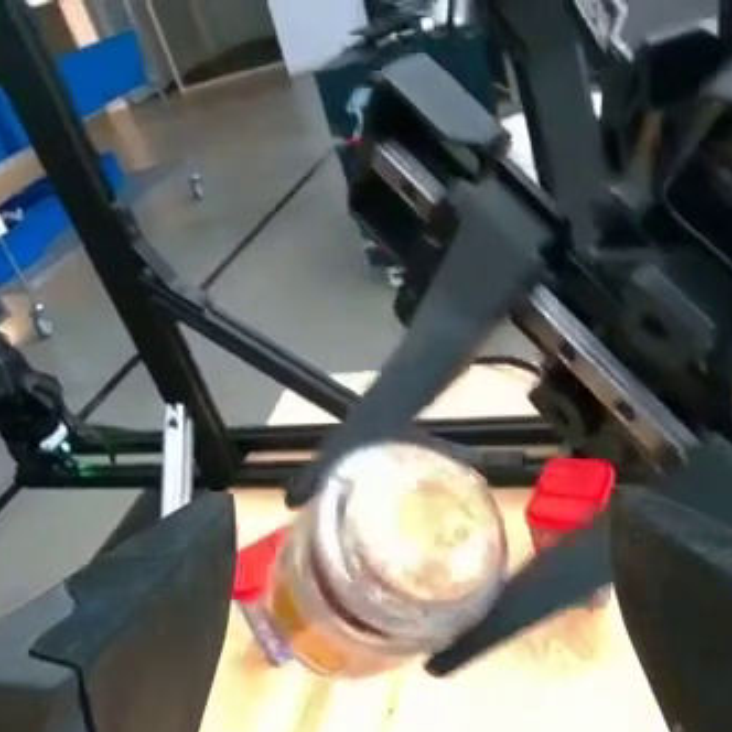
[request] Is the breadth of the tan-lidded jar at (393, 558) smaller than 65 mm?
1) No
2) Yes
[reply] 2) Yes
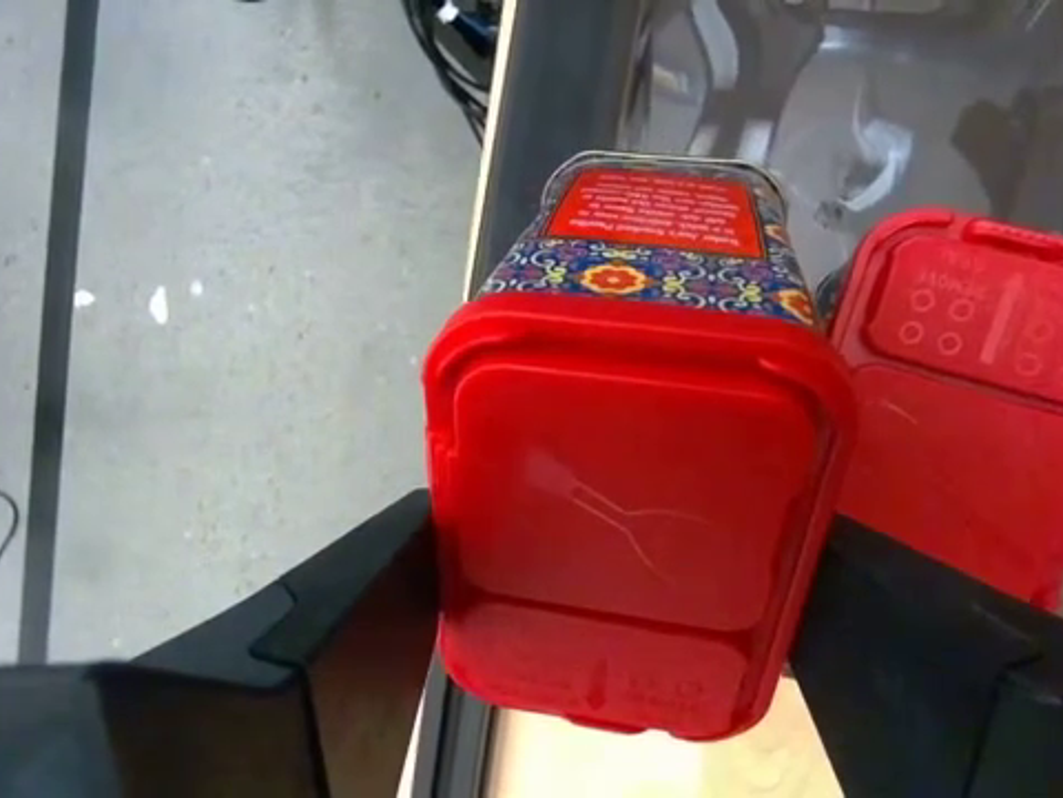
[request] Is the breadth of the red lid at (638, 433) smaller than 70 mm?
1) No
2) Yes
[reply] 2) Yes
